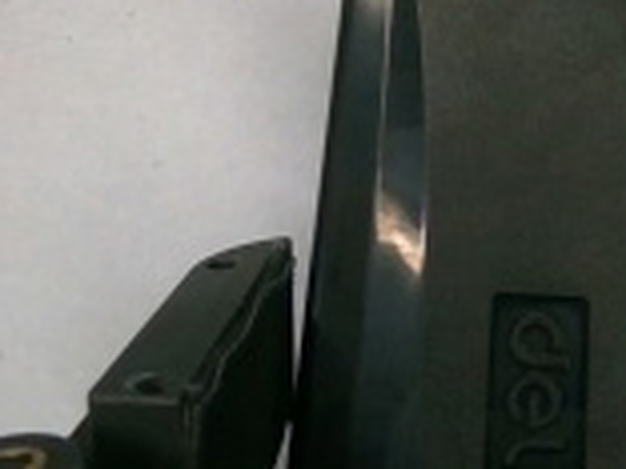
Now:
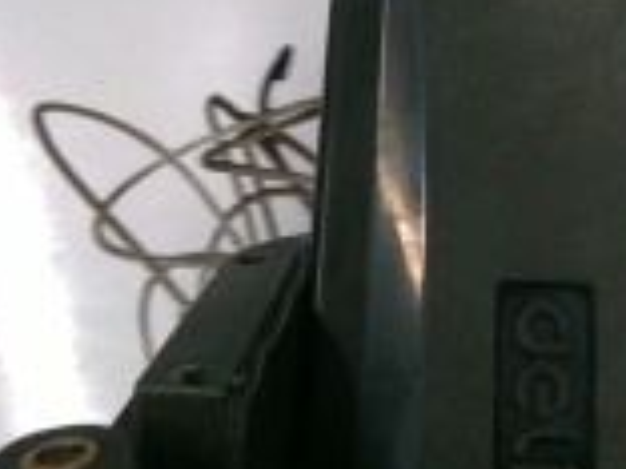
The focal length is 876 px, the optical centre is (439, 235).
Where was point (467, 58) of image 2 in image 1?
moved
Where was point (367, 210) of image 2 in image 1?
moved
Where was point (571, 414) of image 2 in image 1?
moved
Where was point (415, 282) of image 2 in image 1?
moved
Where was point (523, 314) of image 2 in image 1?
moved
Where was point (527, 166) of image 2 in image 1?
moved
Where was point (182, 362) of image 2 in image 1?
on the gripper
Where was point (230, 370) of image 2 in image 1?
on the gripper
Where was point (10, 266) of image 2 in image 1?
out of view
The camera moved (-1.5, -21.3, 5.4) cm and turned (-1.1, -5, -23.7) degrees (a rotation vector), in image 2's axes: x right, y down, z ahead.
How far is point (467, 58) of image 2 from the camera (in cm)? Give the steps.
Match in image 1: it moved, so can't triangulate
Depth ~ 8.5 cm
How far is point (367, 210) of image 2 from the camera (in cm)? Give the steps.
Match in image 1: it moved, so can't triangulate
Depth ~ 8.2 cm
